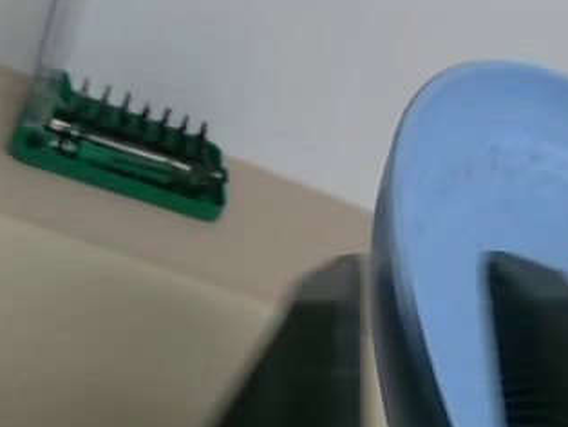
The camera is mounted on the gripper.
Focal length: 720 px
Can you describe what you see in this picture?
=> A blue, rounded dish-like object is between dark gripper fingers, with a green case of small metal bits and a silver tool on a beige surface near a pale wall.
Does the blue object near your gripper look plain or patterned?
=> Plain, with no pattern
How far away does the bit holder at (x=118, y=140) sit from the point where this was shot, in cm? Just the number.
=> 54.0
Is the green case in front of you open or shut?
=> Open
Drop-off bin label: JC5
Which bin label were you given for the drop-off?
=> The drop-off bin label is JC5.
